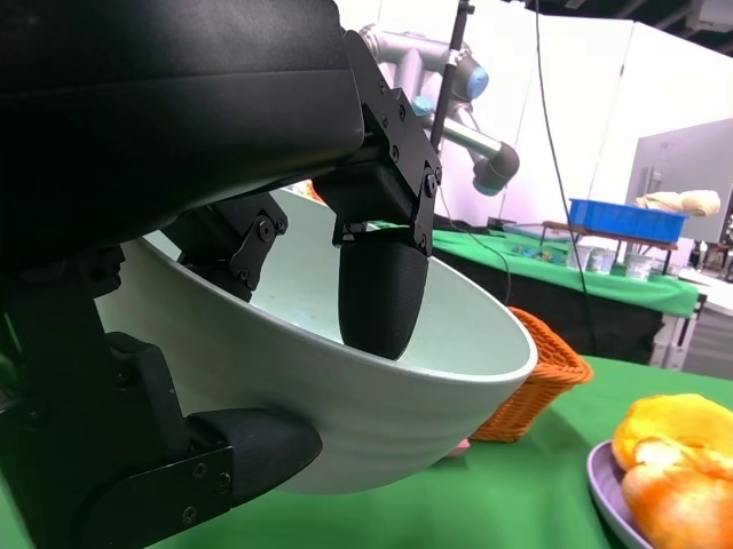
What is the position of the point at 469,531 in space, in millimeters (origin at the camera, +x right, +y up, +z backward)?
(63, -169, -294)

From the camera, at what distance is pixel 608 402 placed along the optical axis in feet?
1.743

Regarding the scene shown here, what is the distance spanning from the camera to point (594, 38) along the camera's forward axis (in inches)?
78.50

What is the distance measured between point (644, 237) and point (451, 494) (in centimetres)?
103.2

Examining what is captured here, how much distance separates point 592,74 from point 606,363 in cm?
182.6

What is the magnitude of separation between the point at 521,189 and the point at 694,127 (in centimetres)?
74.8

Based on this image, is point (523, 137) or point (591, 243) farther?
point (523, 137)

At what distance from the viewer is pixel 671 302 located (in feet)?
3.409

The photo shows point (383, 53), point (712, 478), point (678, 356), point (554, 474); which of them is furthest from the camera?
point (383, 53)

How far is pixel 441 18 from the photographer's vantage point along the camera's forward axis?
6.529 feet

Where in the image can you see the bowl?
[378,388]

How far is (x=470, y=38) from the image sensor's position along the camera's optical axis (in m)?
1.965

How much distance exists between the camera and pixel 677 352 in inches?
41.80

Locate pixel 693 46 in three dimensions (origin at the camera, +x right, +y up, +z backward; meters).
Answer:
(1.459, 1.048, -2.021)

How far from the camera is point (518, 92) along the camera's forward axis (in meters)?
2.008

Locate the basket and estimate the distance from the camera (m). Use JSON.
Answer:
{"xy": [550, 367], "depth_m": 0.367}

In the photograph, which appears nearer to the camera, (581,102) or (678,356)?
(678,356)

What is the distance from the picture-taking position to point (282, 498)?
299mm

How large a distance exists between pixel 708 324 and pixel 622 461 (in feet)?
3.128
